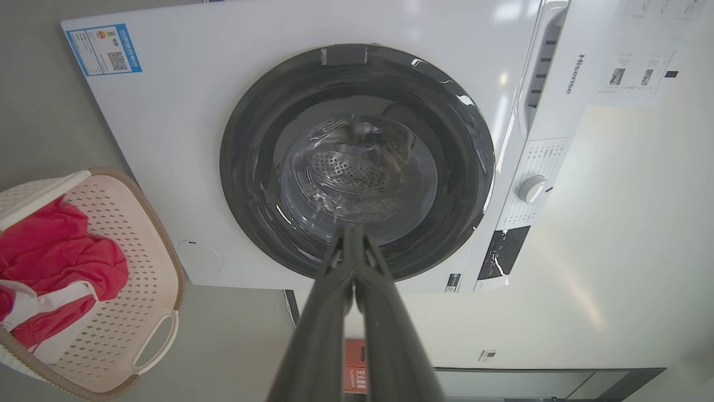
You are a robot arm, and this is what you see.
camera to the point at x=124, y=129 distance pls Somewhere near 50.8 cm.
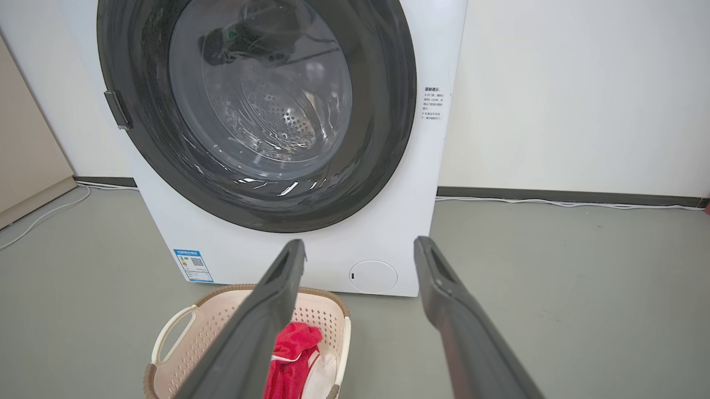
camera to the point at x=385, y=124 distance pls Somewhere near 46.2 cm.
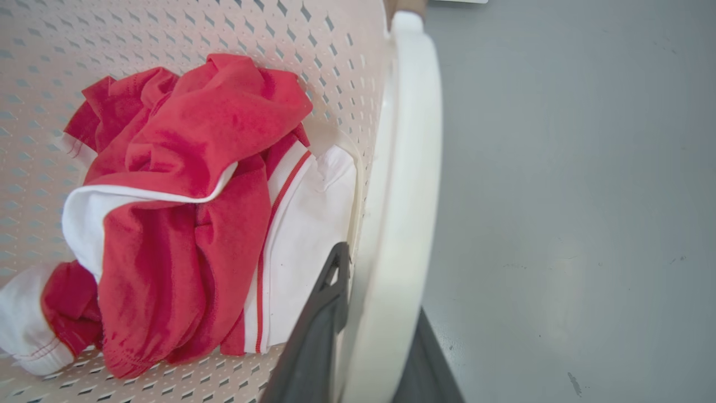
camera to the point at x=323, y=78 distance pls Somewhere near 15.5 cm.
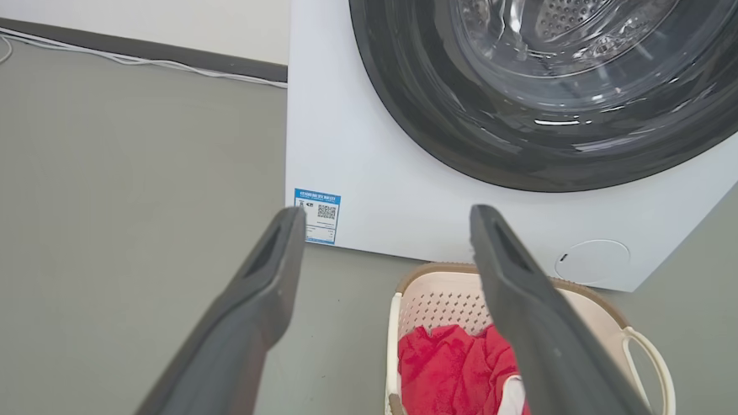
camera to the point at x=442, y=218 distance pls Somewhere near 67.4 cm.
